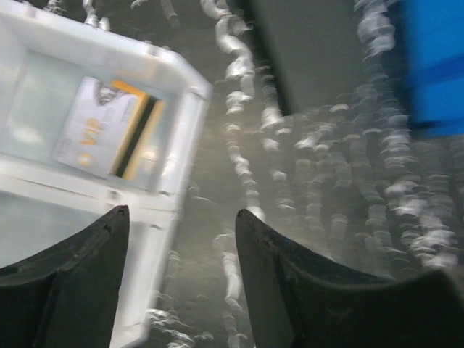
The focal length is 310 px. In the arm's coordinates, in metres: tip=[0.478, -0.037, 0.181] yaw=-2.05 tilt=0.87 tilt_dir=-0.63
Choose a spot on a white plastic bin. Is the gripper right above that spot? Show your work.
White plastic bin: pixel (32, 51)
Going straight down, the gripper lands at: (157, 193)
Error right in the picture ≈ -0.113 m
Error up in the picture ≈ 0.131 m
Picture right, in the arm's axes = (cos(yaw), sin(yaw)) = (cos(-2.05), sin(-2.05)) = (-0.461, -0.887)
Picture up, in the arm's axes = (-sin(yaw), cos(yaw)) = (0.887, -0.461)
Move = error right × picture right + error up × picture up = -0.113 × (-0.461, -0.887) + 0.131 × (0.887, -0.461) = (0.168, 0.040) m
Target = tip + move = (0.478, -0.037) + (0.168, 0.040) = (0.646, 0.003) m
Length of the move = √(0.168² + 0.040²) = 0.173 m
Lined up (within 0.02 m)? 0.173 ≥ 0.02, so no
